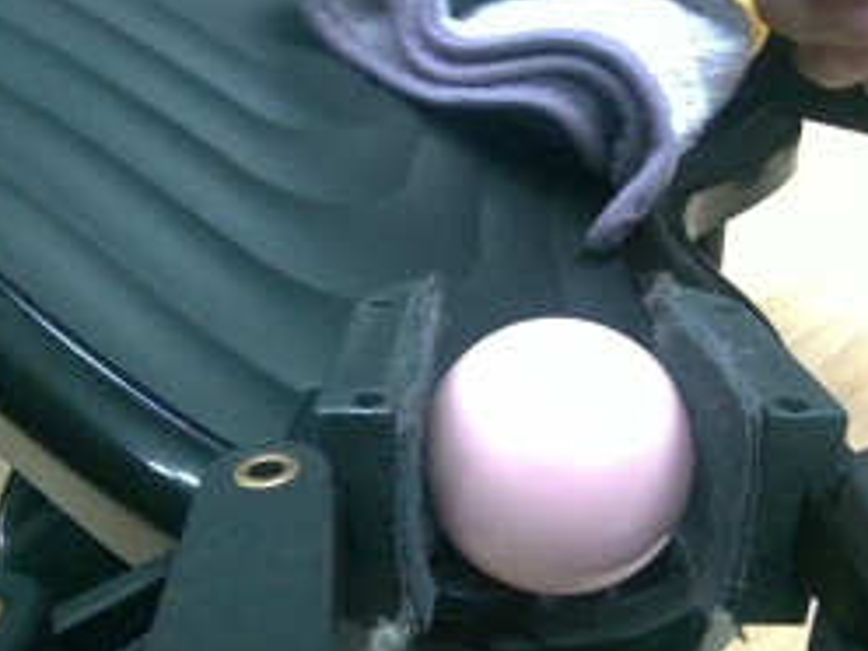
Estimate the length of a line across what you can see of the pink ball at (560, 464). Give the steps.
True span ≈ 3.3 cm
Edges: (560, 320), (560, 593)
Apparent span = 593 - 320 = 273 px
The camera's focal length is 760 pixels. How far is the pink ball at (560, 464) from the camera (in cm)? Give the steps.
Depth = focal length · true span / apparent span = 760 · 3.3 / 273 = 9.2 cm
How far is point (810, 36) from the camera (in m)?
0.21
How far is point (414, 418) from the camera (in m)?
0.09
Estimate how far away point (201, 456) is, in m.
0.09
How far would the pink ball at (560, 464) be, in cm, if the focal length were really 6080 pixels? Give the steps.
Depth = focal length · true span / apparent span = 6080 · 3.3 / 273 = 73.5 cm
